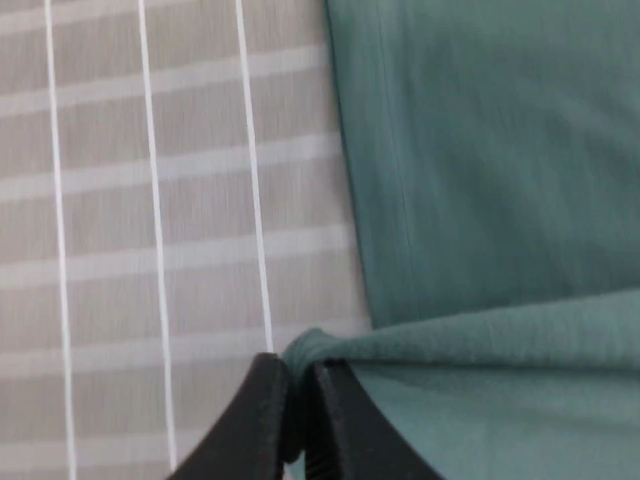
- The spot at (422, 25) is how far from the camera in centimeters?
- around 26.8 cm
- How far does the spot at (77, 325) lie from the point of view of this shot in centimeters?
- around 27.2 cm
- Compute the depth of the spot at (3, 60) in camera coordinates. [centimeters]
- around 28.9 cm
